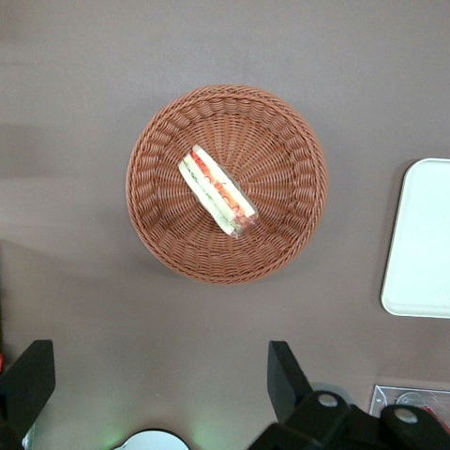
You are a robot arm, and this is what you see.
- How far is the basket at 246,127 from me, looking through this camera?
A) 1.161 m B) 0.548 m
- B)
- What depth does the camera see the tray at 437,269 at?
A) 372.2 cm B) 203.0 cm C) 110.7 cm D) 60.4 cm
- D)
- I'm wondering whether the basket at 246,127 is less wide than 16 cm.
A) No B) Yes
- A)
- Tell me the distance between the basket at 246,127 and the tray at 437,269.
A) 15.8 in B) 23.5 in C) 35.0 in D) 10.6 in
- A)
